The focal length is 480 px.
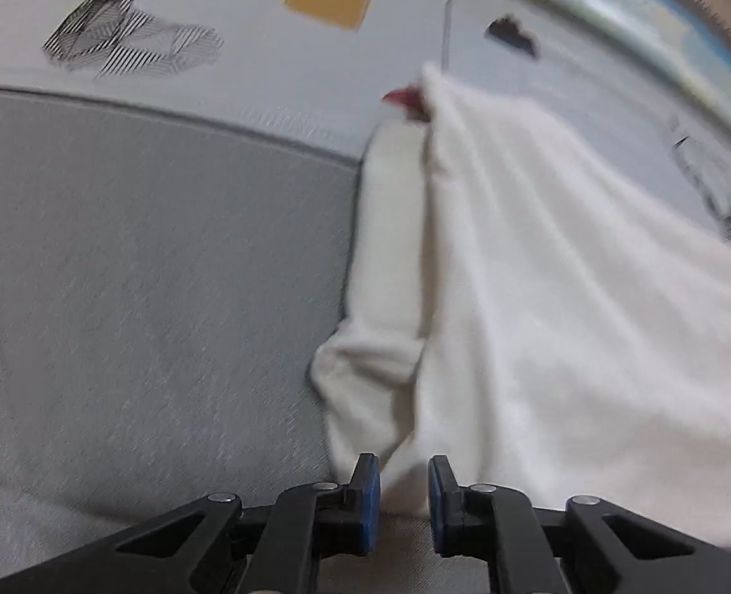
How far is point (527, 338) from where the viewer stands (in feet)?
0.622

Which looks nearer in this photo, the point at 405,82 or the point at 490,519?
the point at 490,519

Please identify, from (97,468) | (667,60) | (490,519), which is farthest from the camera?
(667,60)

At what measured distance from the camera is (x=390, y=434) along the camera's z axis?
0.181 metres

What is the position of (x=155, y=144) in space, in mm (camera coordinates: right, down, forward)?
(-104, -77, 210)

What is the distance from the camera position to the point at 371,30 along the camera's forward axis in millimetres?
296

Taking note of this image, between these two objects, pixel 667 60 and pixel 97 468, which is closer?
pixel 97 468

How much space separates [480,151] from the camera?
24.0 centimetres

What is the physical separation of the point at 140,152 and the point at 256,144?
59 millimetres

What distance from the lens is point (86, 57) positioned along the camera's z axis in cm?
21.6

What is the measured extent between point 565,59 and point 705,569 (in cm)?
45.0

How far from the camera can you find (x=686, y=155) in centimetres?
40.9

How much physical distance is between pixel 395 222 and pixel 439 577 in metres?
0.158

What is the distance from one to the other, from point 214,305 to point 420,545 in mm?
127

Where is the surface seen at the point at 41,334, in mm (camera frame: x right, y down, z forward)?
(-134, 11, 162)

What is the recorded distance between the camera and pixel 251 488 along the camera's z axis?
16.8 cm

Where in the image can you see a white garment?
(579, 334)

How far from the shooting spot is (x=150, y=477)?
0.517ft
